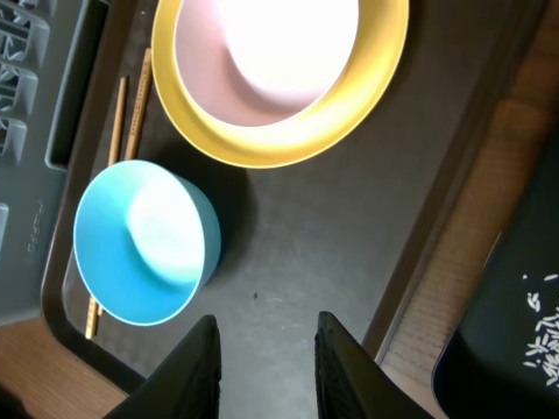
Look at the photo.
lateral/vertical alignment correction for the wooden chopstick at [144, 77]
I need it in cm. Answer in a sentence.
The offset is 9.7 centimetres to the left and 4.0 centimetres up.

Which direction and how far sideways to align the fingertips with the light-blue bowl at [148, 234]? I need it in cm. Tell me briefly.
Looks like 9.6 centimetres to the left.

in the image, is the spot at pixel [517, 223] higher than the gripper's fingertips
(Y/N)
Y.

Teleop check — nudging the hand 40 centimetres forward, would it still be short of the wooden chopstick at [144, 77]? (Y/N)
N.

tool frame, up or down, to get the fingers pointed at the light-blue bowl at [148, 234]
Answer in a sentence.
For pointing at the light-blue bowl at [148, 234], the required vertical shift in the tool frame is down.

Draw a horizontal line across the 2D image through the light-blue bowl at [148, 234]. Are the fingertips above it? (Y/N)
N.

